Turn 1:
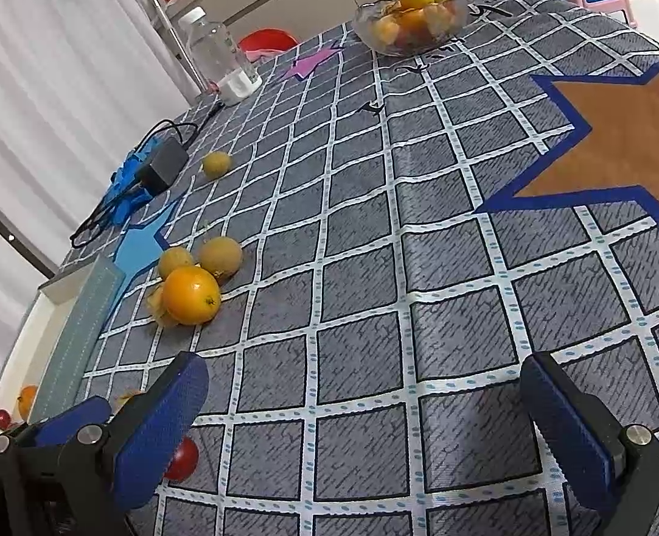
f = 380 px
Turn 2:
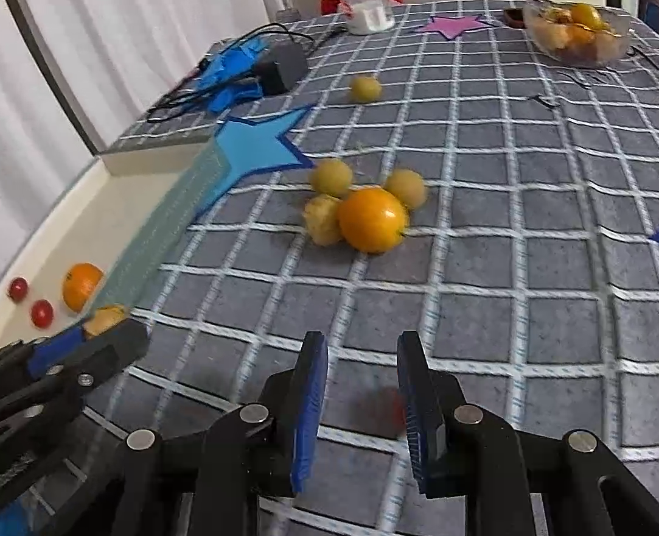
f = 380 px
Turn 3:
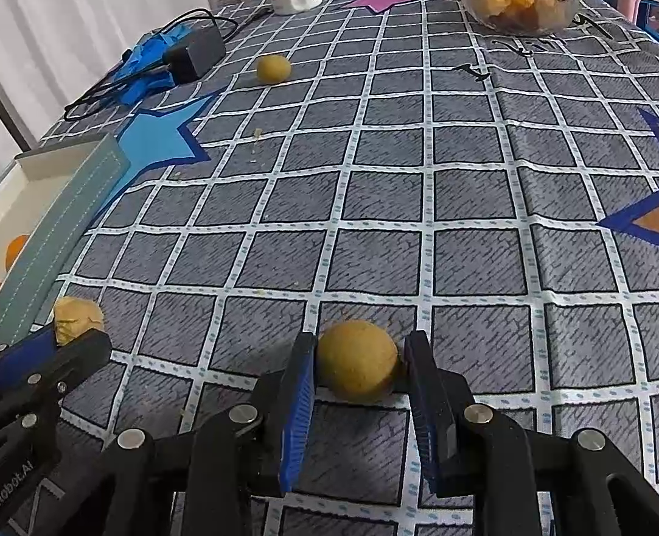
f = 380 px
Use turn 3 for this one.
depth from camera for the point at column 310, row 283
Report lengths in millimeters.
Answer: 158
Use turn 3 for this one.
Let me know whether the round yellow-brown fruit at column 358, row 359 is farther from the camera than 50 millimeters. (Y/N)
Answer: Y.
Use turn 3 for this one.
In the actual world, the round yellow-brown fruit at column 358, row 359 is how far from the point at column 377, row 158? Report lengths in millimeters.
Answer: 125
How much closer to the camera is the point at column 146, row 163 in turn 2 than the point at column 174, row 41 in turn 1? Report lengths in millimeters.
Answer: 1005
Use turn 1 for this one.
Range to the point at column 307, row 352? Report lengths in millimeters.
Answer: 162
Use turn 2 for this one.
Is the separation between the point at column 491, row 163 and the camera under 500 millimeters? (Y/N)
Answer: Y.
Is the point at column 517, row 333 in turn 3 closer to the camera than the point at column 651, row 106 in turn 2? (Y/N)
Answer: Y.
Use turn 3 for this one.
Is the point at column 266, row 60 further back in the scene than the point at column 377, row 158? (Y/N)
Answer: Y.
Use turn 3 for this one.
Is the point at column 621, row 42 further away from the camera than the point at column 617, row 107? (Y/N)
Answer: Y.
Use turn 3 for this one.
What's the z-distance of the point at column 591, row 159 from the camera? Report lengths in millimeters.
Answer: 161
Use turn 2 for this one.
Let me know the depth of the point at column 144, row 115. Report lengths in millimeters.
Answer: 496
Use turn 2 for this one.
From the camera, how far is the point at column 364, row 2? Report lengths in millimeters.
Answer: 423
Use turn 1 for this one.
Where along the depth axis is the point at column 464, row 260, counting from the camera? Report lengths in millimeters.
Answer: 151
